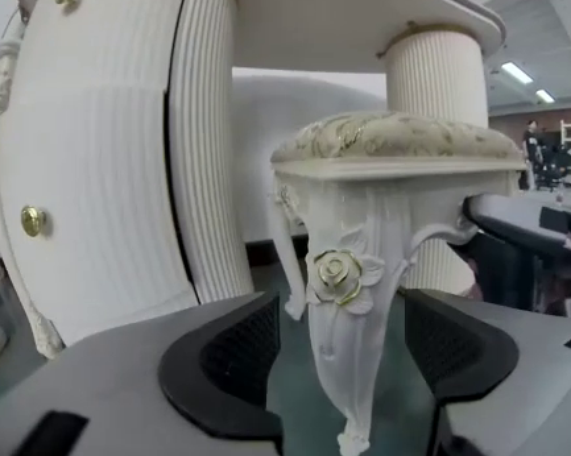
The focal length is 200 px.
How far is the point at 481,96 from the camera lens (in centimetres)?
26.2

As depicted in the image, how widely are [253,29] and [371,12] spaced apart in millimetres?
287

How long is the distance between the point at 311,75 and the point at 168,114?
2.048ft

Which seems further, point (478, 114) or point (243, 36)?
point (243, 36)

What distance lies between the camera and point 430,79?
0.303 m

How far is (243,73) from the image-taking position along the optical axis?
0.611m

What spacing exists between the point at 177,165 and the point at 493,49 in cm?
84.6

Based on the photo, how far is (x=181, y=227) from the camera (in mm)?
320

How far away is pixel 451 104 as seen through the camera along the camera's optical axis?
29.3cm

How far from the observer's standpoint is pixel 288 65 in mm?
540

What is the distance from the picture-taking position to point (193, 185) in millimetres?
309

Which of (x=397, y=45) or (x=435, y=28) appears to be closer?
(x=435, y=28)

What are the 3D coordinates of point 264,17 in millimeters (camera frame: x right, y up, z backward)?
(-83, 465, -317)

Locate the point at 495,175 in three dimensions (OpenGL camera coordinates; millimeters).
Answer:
(184, 41, -111)

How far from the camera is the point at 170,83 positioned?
25.5 centimetres

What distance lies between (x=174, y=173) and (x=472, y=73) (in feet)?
2.195

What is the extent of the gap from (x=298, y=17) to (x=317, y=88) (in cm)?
35.9

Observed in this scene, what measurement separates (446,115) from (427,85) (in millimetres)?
90

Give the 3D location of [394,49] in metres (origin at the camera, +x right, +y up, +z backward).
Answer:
(0.269, 0.486, -0.352)

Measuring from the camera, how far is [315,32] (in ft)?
1.184
